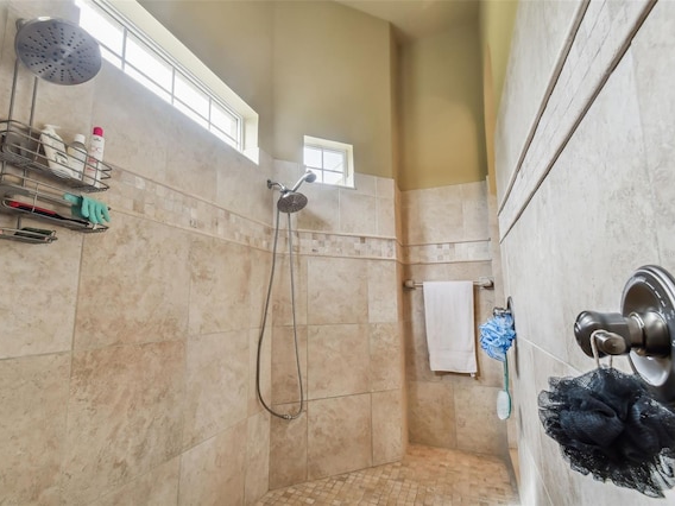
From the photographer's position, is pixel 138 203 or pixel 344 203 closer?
pixel 138 203

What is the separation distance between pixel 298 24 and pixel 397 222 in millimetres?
1698

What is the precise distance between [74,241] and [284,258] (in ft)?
4.31

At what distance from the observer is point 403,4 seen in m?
2.76

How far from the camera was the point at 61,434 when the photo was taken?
3.30 ft

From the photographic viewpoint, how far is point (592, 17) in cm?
63

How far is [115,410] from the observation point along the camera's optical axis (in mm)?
1186

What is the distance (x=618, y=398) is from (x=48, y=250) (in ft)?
4.48

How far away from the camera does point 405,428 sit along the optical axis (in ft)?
8.79

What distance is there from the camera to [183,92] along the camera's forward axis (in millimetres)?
1767

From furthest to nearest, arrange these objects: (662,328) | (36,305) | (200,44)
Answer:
(200,44)
(36,305)
(662,328)

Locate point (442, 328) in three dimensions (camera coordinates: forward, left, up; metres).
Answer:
(2.74, -0.84, -0.61)

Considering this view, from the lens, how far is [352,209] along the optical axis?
101 inches

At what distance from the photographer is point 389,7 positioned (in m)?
2.78

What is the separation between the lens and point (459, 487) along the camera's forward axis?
2.14 metres

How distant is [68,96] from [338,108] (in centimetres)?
190

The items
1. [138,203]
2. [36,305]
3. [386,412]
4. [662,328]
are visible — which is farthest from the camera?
[386,412]

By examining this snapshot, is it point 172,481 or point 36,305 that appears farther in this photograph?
point 172,481

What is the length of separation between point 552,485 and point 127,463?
4.78 feet

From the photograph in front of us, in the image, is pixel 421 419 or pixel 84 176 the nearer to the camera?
pixel 84 176

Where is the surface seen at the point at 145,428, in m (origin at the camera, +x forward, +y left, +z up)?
(1.29, 0.76, -0.69)

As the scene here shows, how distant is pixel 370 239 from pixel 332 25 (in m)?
1.73

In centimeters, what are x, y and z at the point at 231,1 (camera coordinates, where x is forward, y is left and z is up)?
(199, 64, 150)
